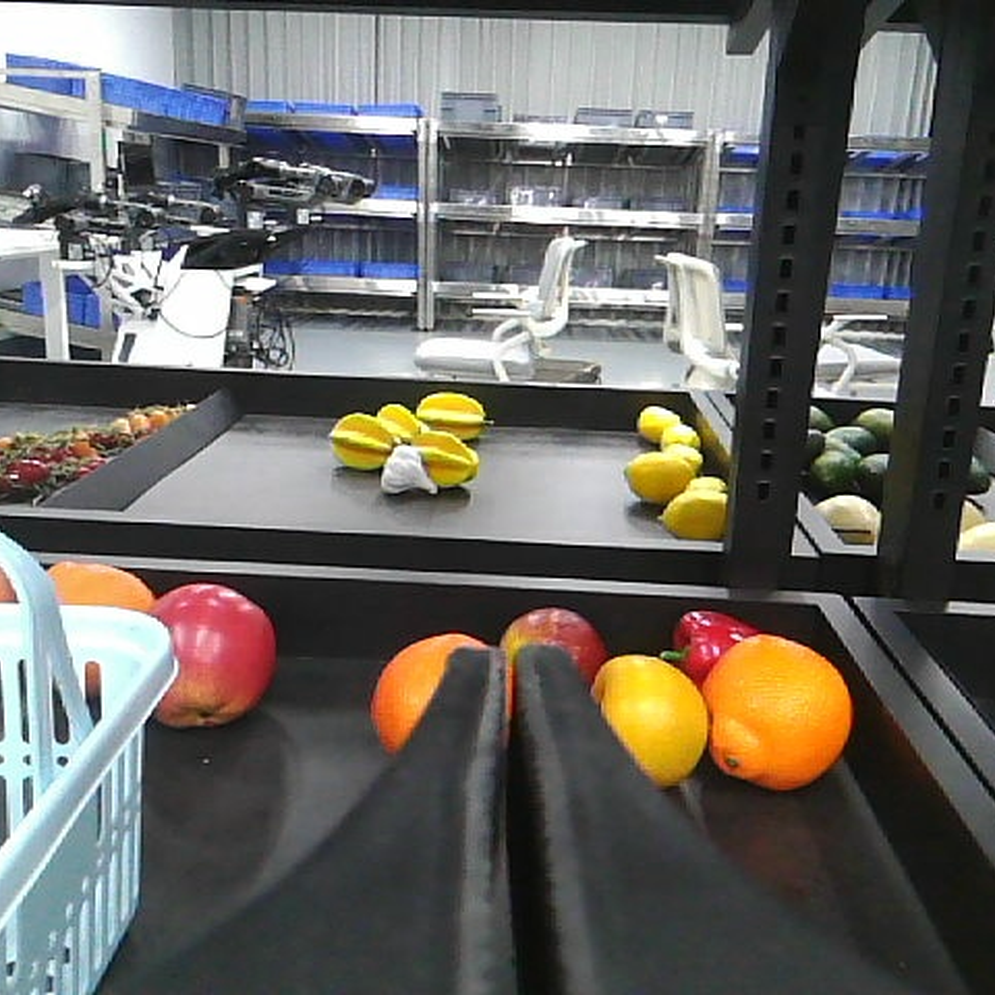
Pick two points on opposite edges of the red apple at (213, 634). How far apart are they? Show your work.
True span ≈ 9.3 cm
Opposite edges: (212, 585), (215, 724)
Span in the image = sqrt((215 - 212)^2 + (724 - 585)^2) = 139 px
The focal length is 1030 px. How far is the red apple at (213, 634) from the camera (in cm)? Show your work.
Distance from the camera = focal length * true span / span in the image = 1030 * 9.3 / 139 = 68.9 cm
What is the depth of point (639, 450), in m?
1.49
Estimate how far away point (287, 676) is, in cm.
79.5
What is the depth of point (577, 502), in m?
1.25
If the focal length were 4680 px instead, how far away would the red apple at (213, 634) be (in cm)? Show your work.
Distance from the camera = focal length * true span / span in the image = 4680 * 9.3 / 139 = 313.1 cm
